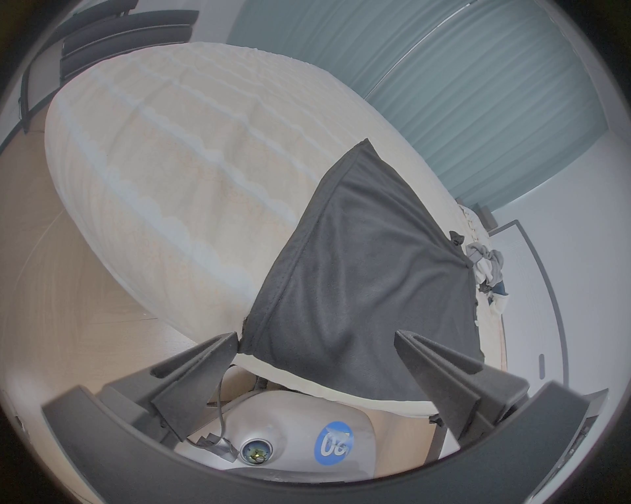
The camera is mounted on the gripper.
How far off is the point at (273, 372) from whoever took this picture? Tell me briefly.
I'd say 4.5 inches.
how far between the point at (181, 226) and the point at (315, 336)
Tell me briefly.
About 5.0 inches, straight-line.
What distance separates the point at (281, 109) from the camera? Tell me briefly.
Roughly 9.0 inches from the viewpoint.
How far off is the point at (281, 109) from the point at (273, 372)? Tell me briefly.
Straight line: 13.8 inches.
The point at (339, 98) and the point at (330, 181): distance? Tell me briefly.
Best guess: 21.6 inches.
Range to the point at (339, 98)? Tell me briefly.
19.1 inches from the camera.
